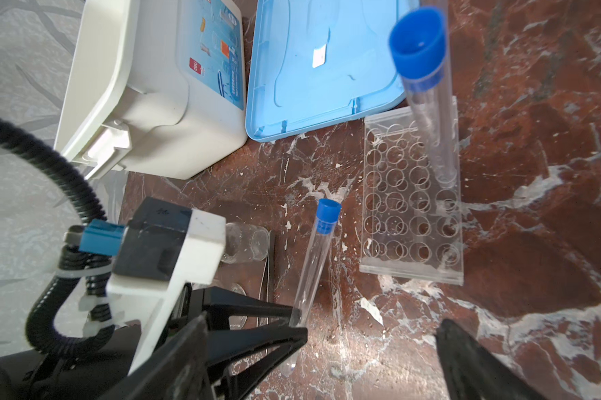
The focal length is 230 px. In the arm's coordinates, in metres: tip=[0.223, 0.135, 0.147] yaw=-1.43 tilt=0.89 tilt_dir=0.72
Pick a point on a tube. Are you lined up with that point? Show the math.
Tube: pixel (328, 210)
Going straight down, the gripper lands at: (403, 289)
Error right in the image ≈ -0.020 m
Error up in the image ≈ 0.055 m
Image right, in the arm's axes = (cos(yaw), sin(yaw)) = (cos(-1.43), sin(-1.43)) = (0.140, -0.990)
Image up, in the arm's axes = (-sin(yaw), cos(yaw)) = (0.990, 0.140)
Move = error right × image right + error up × image up = -0.020 × (0.140, -0.990) + 0.055 × (0.990, 0.140) = (0.052, 0.028) m
Target = tip + move = (0.223, 0.135) + (0.052, 0.028) = (0.275, 0.163) m
Length of the move = √(0.052² + 0.028²) = 0.059 m
Lined up (within 0.02 m)? 0.059 ≥ 0.02, so no
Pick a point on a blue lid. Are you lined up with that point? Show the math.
Blue lid: pixel (417, 40)
Going straight down, the gripper lands at: (403, 289)
Error right in the image ≈ 0.052 m
Error up in the image ≈ 0.084 m
Image right, in the arm's axes = (cos(yaw), sin(yaw)) = (cos(-1.43), sin(-1.43)) = (0.140, -0.990)
Image up, in the arm's axes = (-sin(yaw), cos(yaw)) = (0.990, 0.140)
Move = error right × image right + error up × image up = 0.052 × (0.140, -0.990) + 0.084 × (0.990, 0.140) = (0.090, -0.040) m
Target = tip + move = (0.223, 0.135) + (0.090, -0.040) = (0.313, 0.095) m
Length of the move = √(0.090² + (-0.040)²) = 0.098 m
Lined up (within 0.02 m)? 0.098 ≥ 0.02, so no
